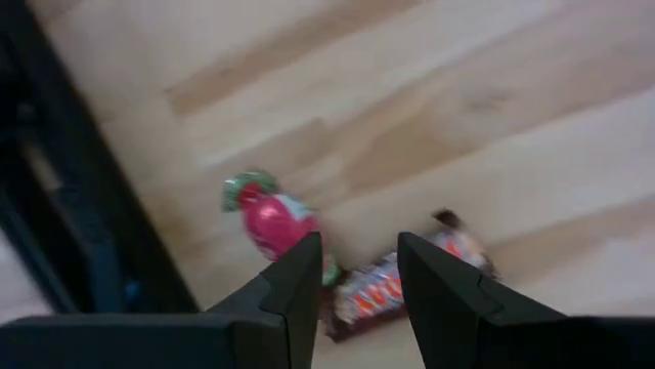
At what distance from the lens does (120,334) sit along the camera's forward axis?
35 mm

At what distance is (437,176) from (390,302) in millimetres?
64

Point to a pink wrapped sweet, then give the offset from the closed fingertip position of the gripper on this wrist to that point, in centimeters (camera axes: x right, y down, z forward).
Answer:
[272, 221], offset (-3.8, -0.3, 5.0)

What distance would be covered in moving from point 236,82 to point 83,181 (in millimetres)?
95

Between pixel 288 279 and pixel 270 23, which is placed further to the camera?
pixel 270 23

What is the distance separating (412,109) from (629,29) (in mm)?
87

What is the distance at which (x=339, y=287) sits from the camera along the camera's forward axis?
6.63 inches

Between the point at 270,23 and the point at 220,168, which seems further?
the point at 220,168

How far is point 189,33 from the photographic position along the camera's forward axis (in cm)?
15.8

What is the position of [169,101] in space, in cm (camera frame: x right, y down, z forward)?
(-8.3, -4.4, 16.9)

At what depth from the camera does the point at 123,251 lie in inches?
6.92

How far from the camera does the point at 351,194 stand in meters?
0.167

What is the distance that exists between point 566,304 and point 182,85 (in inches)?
8.72

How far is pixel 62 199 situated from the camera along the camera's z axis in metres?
0.174

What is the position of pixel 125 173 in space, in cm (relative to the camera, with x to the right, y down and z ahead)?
(-11.6, -0.8, 18.5)

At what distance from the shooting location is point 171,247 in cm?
19.4

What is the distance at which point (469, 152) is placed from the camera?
0.499 ft

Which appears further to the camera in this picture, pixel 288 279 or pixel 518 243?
pixel 518 243

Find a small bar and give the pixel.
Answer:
(379,292)
